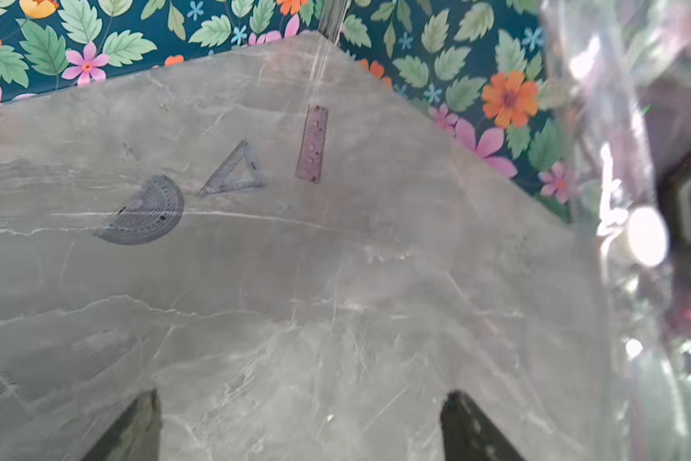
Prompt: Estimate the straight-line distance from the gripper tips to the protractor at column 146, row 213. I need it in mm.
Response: approximately 382 mm

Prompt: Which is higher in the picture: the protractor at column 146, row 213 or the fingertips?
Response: the protractor at column 146, row 213

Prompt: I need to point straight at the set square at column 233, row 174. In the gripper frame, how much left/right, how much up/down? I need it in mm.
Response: left by 92 mm and down by 140 mm

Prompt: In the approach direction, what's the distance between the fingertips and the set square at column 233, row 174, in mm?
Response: approximately 389 mm

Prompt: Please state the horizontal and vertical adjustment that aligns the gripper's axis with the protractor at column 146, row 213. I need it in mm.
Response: left by 170 mm and down by 143 mm

